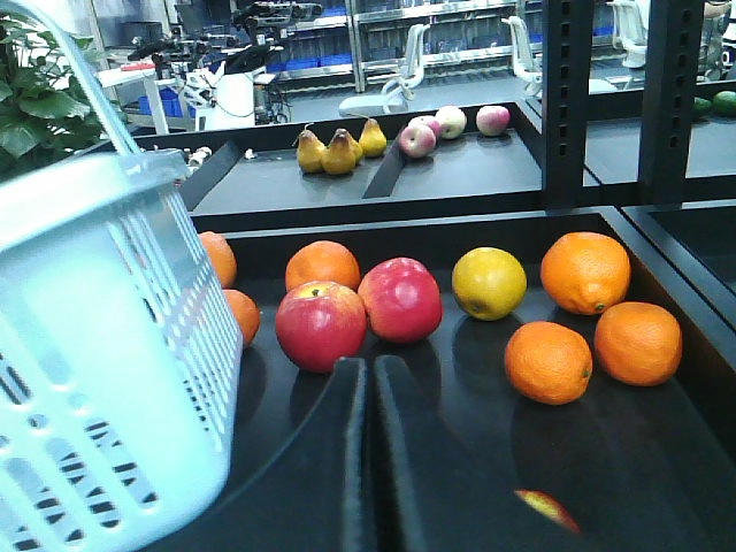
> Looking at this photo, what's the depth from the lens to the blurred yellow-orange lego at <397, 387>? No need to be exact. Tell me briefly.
I can't spot any blurred yellow-orange lego.
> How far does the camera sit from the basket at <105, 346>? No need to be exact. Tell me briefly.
Around 10 inches.
